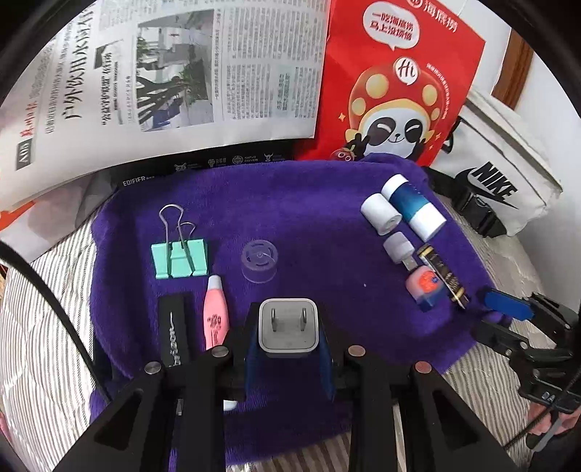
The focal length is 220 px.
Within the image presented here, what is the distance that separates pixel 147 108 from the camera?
113mm

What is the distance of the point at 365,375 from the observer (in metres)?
0.064

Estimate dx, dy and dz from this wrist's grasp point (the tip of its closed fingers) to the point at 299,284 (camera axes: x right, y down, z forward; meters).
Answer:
(0.010, -0.011, 0.035)

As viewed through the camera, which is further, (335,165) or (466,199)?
(466,199)

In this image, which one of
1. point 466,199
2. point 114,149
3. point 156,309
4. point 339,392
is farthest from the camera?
point 466,199

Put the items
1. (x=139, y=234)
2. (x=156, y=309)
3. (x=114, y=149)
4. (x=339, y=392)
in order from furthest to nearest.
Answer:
(x=139, y=234) > (x=156, y=309) > (x=114, y=149) > (x=339, y=392)

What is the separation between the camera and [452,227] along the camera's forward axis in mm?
193

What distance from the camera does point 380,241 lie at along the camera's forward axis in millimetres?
200

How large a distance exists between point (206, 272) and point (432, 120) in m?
0.315

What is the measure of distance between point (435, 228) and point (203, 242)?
0.210 metres

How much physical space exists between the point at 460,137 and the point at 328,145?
0.232 m

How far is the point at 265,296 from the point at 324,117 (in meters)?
0.176

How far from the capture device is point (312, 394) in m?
0.122

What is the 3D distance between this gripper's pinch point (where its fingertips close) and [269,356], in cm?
3.7

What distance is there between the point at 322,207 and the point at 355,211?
3.5 centimetres

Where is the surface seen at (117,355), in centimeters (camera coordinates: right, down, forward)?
(-9.9, 6.1, 9.3)

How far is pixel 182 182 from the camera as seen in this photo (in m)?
0.174

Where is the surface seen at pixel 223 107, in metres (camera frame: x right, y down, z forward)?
(-0.049, -0.115, 0.145)

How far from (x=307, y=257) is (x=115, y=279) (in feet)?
0.490

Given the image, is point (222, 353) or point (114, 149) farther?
point (114, 149)

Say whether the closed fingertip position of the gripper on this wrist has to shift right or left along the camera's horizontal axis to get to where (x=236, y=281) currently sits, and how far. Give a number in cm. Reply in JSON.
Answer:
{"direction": "left", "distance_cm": 3.6}

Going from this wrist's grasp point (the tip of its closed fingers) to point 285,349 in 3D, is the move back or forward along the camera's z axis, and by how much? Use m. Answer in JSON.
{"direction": "back", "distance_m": 0.035}

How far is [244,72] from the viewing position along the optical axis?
132 millimetres

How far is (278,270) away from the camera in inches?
6.71

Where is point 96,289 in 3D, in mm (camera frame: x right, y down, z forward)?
(-126, 25, 108)

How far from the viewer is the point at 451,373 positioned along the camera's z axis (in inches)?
5.31

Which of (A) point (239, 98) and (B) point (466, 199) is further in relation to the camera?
(B) point (466, 199)
